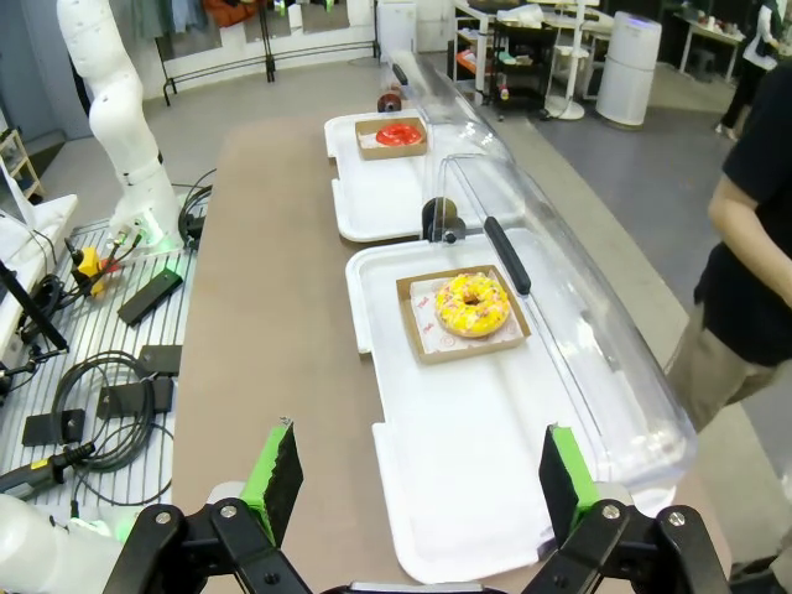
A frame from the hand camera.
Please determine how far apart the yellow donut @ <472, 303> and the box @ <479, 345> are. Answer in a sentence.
It comes to 6.8 cm.

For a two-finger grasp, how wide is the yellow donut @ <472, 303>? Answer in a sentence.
I'd say 9.4 cm.

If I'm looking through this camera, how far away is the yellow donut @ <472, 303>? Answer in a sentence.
That's 57.2 cm.

